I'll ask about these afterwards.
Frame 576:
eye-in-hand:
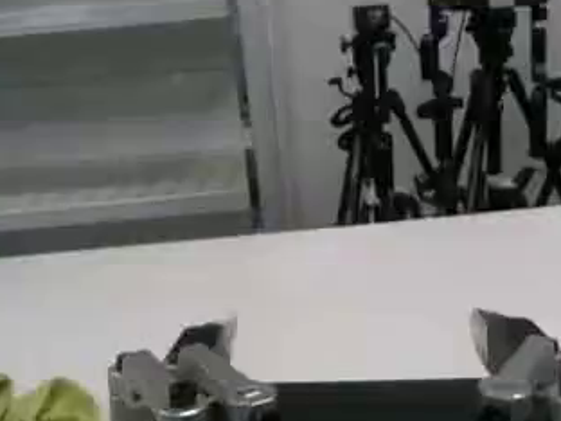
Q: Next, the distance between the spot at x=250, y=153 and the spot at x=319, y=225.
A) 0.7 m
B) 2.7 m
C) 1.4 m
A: A) 0.7 m
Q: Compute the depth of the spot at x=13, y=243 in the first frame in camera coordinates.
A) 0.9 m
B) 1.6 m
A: B) 1.6 m
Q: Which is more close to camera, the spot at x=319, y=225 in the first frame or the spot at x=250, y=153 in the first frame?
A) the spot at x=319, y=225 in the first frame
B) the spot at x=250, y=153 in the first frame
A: B) the spot at x=250, y=153 in the first frame
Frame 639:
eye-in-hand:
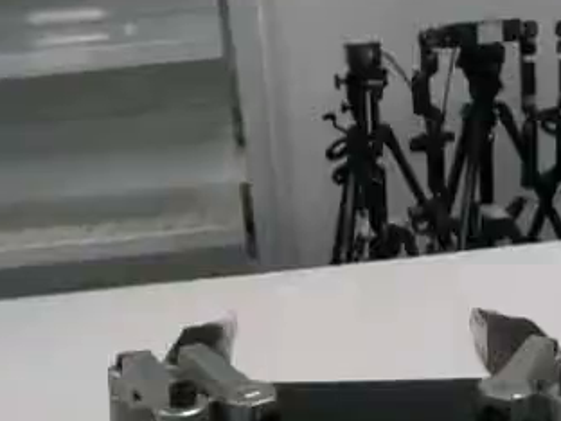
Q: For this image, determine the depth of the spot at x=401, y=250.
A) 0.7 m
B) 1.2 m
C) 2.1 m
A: B) 1.2 m
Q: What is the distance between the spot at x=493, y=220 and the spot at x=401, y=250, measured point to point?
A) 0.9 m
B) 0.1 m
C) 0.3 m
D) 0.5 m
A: C) 0.3 m
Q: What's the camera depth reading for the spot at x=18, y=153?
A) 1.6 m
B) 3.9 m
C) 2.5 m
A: A) 1.6 m
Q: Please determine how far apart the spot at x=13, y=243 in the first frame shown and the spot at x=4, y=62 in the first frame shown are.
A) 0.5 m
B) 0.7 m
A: A) 0.5 m
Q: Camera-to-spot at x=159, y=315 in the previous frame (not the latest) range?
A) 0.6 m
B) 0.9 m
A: A) 0.6 m
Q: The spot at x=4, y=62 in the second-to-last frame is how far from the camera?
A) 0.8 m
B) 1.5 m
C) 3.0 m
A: B) 1.5 m
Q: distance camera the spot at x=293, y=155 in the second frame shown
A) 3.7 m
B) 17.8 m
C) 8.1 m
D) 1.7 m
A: D) 1.7 m
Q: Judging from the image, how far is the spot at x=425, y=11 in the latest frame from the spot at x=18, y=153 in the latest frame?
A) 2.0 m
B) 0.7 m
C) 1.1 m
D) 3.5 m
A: C) 1.1 m
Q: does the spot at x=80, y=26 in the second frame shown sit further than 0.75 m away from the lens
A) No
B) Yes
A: B) Yes
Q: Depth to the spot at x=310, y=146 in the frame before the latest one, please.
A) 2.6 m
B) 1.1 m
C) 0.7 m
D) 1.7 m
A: D) 1.7 m
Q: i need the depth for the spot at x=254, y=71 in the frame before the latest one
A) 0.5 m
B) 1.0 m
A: B) 1.0 m
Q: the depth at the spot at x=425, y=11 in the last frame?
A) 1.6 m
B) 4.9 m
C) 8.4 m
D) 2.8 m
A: A) 1.6 m
